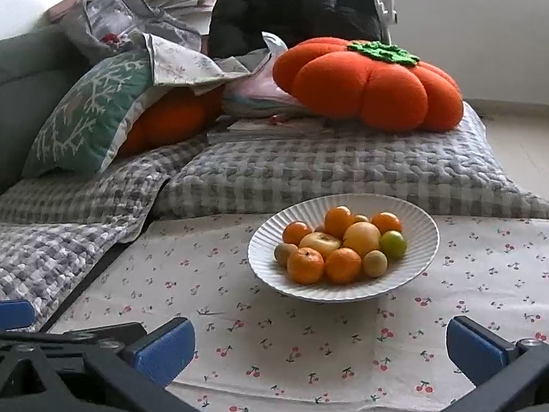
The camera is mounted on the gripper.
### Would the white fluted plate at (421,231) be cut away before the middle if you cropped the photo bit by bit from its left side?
no

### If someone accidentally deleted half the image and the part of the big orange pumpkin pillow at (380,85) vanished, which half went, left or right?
right

